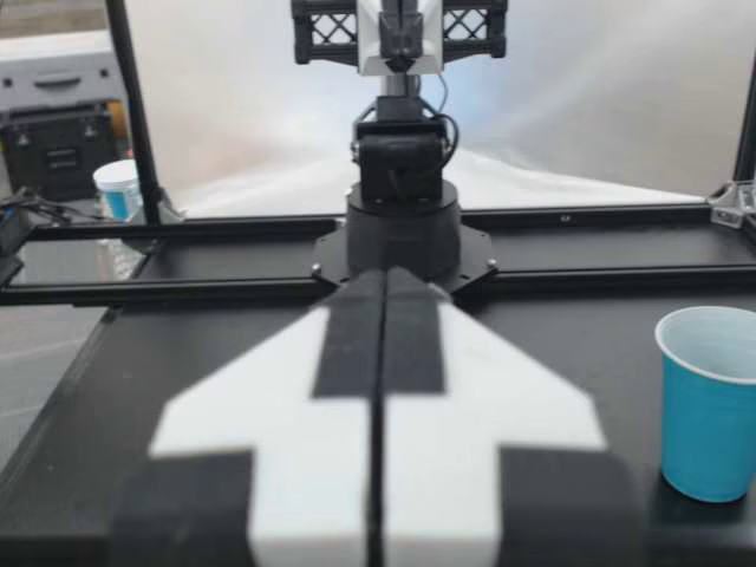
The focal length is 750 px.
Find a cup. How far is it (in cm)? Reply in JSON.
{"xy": [709, 402], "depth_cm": 49.1}
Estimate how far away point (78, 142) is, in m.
3.160
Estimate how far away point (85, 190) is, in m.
3.255
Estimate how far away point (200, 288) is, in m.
0.820
